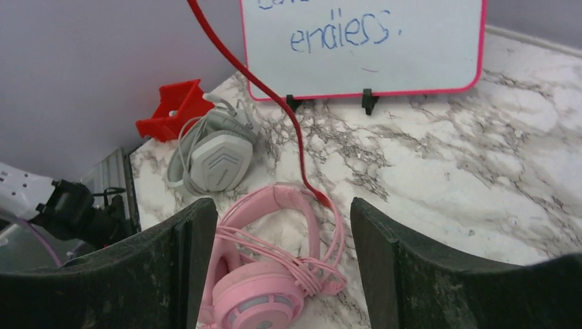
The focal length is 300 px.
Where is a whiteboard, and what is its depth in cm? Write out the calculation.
Pixel: (330, 48)
Endpoints: (245, 49), (482, 49)
Span in the image = 482 − 245 = 237 px
True span ≈ 41.5 cm
Depth = focal length × true span / span in the image = 300 × 41.5 / 237 = 52.5 cm
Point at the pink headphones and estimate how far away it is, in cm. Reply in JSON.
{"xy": [257, 290], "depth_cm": 30.0}
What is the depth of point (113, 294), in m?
0.065
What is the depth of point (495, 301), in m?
0.047
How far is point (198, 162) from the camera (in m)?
0.478
